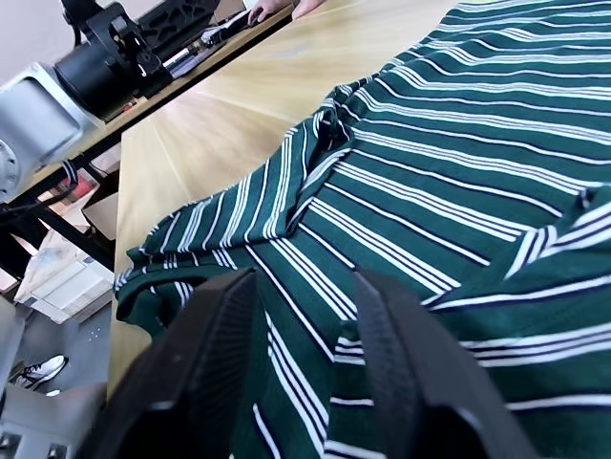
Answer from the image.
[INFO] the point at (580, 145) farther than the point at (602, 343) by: 5.2 centimeters
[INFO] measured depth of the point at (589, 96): 15.2 centimeters
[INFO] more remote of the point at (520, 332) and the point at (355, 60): the point at (355, 60)
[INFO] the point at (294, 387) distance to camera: 12.4 centimeters
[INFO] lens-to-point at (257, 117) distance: 39.4 centimeters
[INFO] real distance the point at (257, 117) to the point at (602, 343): 40.3 centimeters
